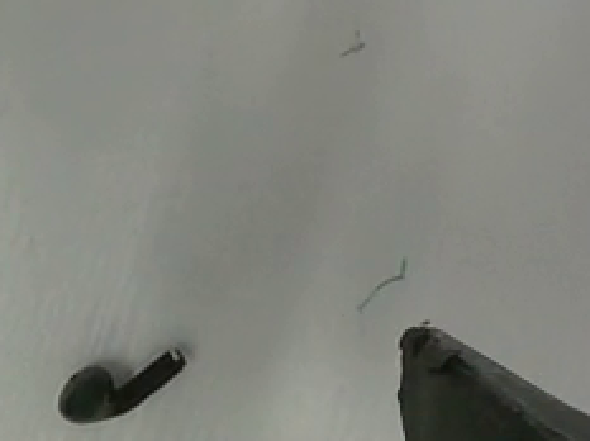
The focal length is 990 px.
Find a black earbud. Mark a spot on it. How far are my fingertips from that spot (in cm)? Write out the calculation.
Where the fingertips would meet: at (139, 348), depth ≈ 14.9 cm
Black earbud: at (92, 399), depth ≈ 24.3 cm
Forward = object depth − fingertip depth = 24.3 − 14.9 = 9.4 cm
Right of the fingertips ≈ -1.3 cm
Down from the fingertips ≈ 2.3 cm
Total distance = √(forward² + right² + down²) = √(9.4² + (-1.3)² + 2.3²) = 9.8 cm
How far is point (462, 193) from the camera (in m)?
0.241
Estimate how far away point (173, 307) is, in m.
0.247
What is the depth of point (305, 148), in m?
0.242
